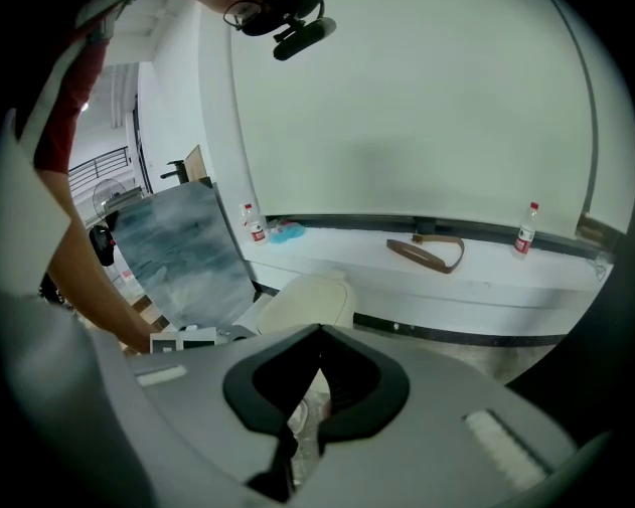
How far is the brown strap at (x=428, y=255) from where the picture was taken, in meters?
It's roughly 0.442 m from the lens.

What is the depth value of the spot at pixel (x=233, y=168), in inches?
Around 27.7 in.

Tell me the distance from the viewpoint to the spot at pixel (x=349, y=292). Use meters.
0.407 m.

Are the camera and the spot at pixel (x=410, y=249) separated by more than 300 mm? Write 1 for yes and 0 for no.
1

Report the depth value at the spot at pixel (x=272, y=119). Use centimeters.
Roughly 56.2 cm from the viewpoint.

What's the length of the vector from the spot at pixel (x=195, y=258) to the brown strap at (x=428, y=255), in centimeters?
The distance is about 96.6 cm.

